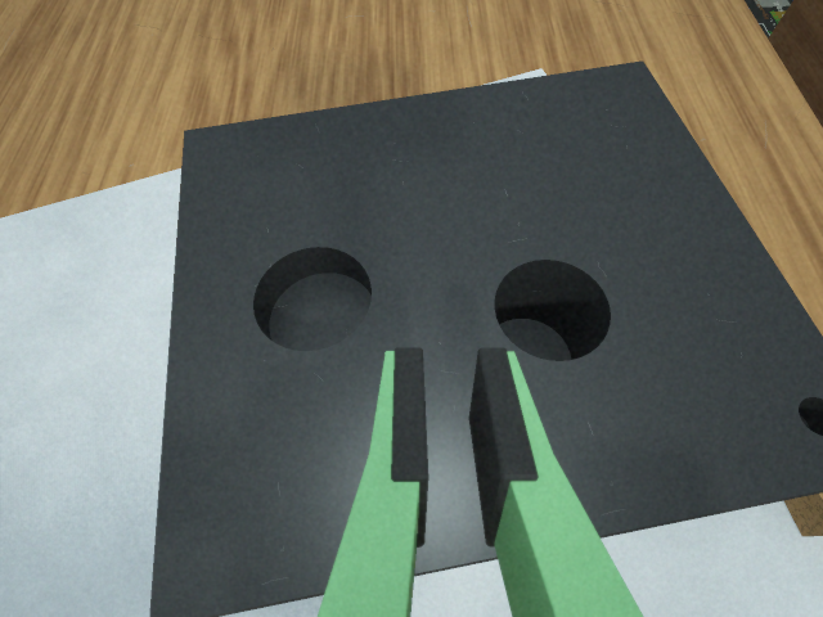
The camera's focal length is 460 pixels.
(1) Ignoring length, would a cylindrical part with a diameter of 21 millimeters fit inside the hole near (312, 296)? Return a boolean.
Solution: true
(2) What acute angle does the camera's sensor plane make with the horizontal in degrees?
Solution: approximately 28°
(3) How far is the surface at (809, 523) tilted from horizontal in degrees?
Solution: approximately 90°
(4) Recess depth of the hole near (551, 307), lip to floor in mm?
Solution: approximately 41 millimeters
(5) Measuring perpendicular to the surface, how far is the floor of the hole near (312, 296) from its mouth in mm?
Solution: approximately 16 millimeters
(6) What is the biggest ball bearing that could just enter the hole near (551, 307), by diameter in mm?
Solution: approximately 33 millimeters
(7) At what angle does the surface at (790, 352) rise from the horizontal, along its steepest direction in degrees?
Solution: approximately 0°
